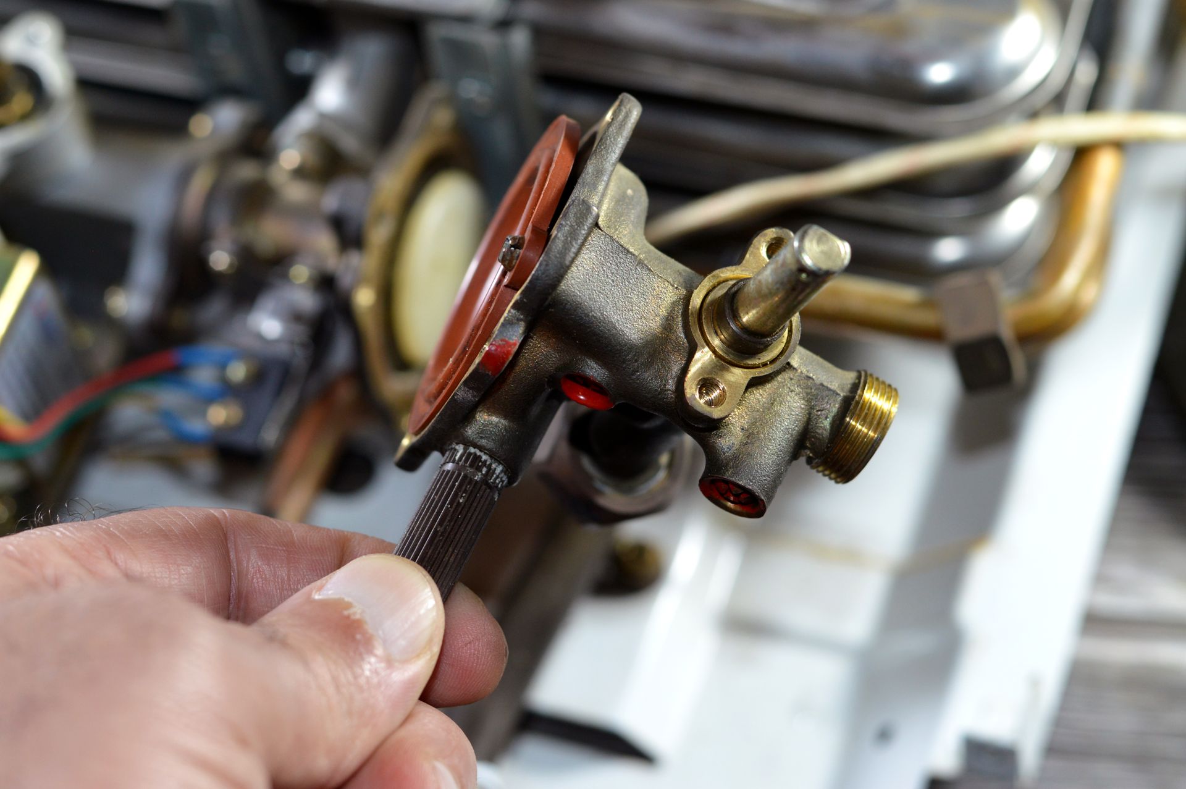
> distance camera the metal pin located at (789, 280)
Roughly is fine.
Roughly 22 centimeters.
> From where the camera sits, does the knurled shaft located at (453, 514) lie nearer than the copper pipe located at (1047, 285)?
yes
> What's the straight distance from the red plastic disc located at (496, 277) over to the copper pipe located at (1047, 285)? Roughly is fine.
Close to 20 centimeters.
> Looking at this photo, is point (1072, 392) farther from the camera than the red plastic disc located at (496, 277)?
yes
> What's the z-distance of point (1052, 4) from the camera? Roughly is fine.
Its depth is about 40 centimeters.
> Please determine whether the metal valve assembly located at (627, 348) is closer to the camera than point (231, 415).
yes
